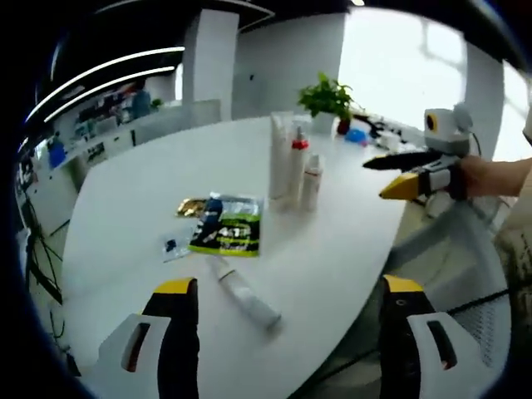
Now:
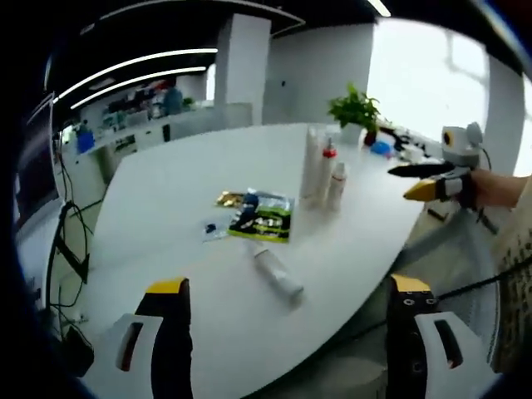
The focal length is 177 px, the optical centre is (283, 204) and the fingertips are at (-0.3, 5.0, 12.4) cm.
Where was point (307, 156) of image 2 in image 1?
[274, 150]
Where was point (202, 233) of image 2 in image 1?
[162, 251]
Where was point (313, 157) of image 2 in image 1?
[281, 150]
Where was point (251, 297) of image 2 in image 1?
[222, 327]
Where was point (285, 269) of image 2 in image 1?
[256, 294]
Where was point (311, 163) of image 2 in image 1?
[279, 157]
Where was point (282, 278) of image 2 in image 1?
[253, 307]
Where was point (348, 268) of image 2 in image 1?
[333, 281]
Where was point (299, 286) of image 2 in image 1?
[276, 314]
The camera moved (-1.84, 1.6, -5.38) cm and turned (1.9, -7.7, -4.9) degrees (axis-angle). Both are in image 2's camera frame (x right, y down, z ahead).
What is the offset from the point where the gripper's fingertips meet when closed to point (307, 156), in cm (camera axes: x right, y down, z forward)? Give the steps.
In image 1: (274, 150)
Lens distortion: small
Without the rotation = (274, 150) rotated by (-1.9, 7.7, 4.9) degrees = (302, 157)
Parallax in x = 302 - 307 = -5 px, too small to triangulate
Depth by eye ≈ 33.2 cm
Right of the camera ≈ 4.7 cm
Down from the camera ≈ -9.3 cm
Offset = (right, down, depth) - fingertips = (4.7, -9.3, 33.2) - (-0.3, 5.0, 12.4) = (5.0, -14.3, 20.8) cm
Between the fingers? no
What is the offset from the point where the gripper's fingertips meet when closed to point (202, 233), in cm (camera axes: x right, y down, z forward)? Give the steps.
In image 1: (162, 251)
Lens distortion: too large to triangulate
Depth by eye ≈ 31.5 cm
Right of the camera ≈ -15.8 cm
Down from the camera ≈ 5.6 cm
Offset = (right, down, depth) - fingertips = (-15.8, 5.6, 31.5) - (-0.3, 5.0, 12.4) = (-15.5, 0.6, 19.1) cm
Between the fingers? no
